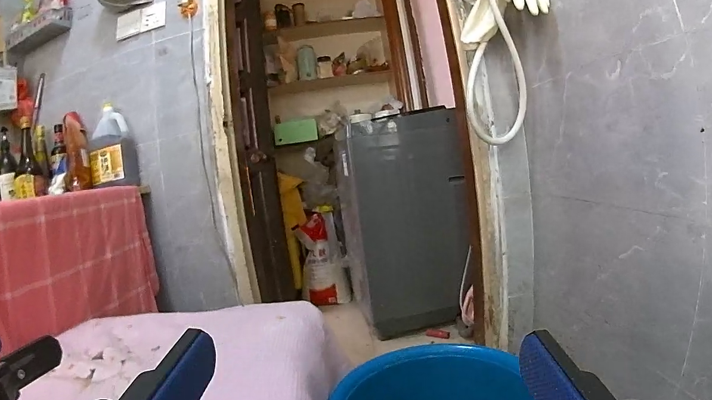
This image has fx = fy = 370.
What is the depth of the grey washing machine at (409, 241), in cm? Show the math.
Actual size ~ 82.0 cm
Endpoints: (391, 117), (422, 327)
Apparent size = sqrt((422 - 391)**2 + (327 - 117)**2) = 212 px
Distance from the camera = focal length * actual size / apparent size = 370 * 82.0 / 212 = 143.1 cm
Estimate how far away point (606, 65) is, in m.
0.547
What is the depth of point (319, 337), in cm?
47.6
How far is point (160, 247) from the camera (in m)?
0.908
